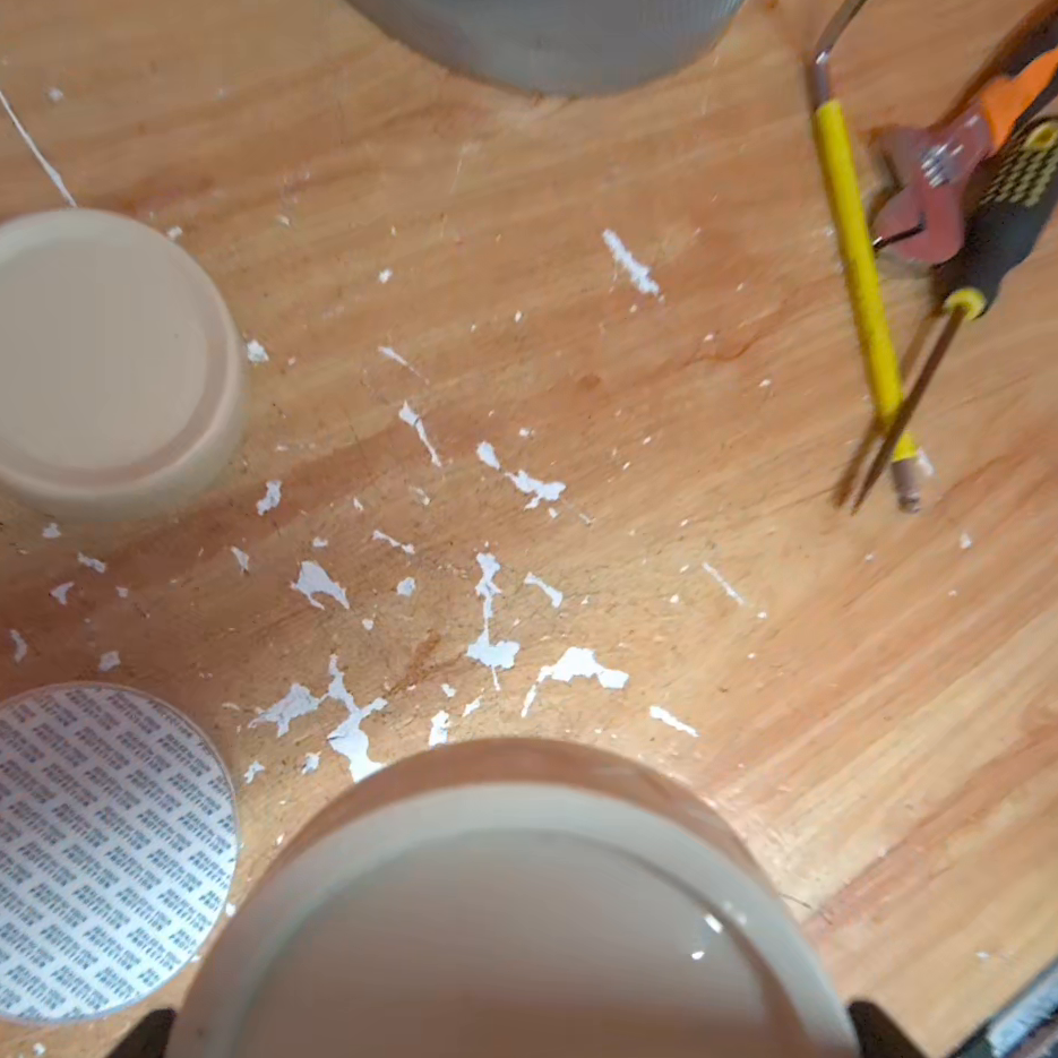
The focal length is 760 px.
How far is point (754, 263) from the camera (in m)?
0.299
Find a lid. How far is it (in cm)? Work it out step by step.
Location: (82, 357)
Edges: (83, 209), (83, 512)
Size in the image = 512 − 209 = 303 px
Actual size ≈ 8.3 cm
Distance = focal length × actual size ÷ size in the image = 760 × 8.3 ÷ 303 = 20.8 cm
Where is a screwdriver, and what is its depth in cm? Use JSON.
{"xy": [1040, 158], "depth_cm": 31.2}
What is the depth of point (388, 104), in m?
0.268
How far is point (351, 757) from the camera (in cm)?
23.7
